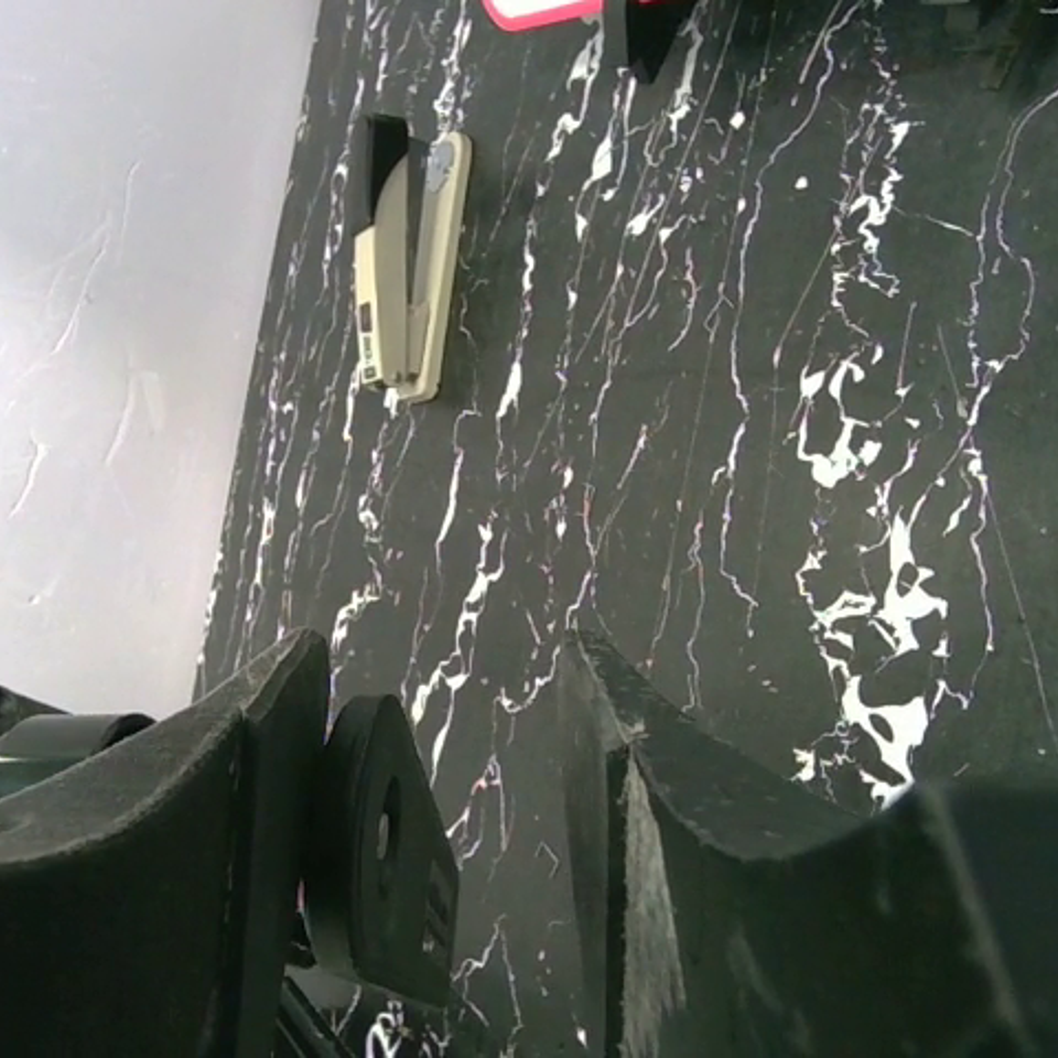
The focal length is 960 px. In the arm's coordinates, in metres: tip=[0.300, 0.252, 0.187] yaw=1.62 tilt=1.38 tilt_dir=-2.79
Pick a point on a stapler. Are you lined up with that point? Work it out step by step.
Stapler: pixel (411, 175)
Going straight down, the gripper lands at: (1020, 728)
Gap right in the picture ≈ -0.239 m
Gap up in the picture ≈ 0.321 m
Picture right, in the arm's axes = (cos(yaw), sin(yaw)) = (cos(1.62), sin(1.62)) = (-0.049, 0.999)
Picture up, in the arm's axes = (-sin(yaw), cos(yaw)) = (-0.999, -0.049)
Move = gap right × picture right + gap up × picture up = -0.239 × (-0.049, 0.999) + 0.321 × (-0.999, -0.049) = (-0.309, -0.254) m
Goal = tip + move = (0.300, 0.252) + (-0.309, -0.254) = (-0.009, -0.002) m
Length of the move = √((-0.309)² + (-0.254)²) = 0.400 m
Lined up (within 0.02 m)? 0.400 ≥ 0.02, so no
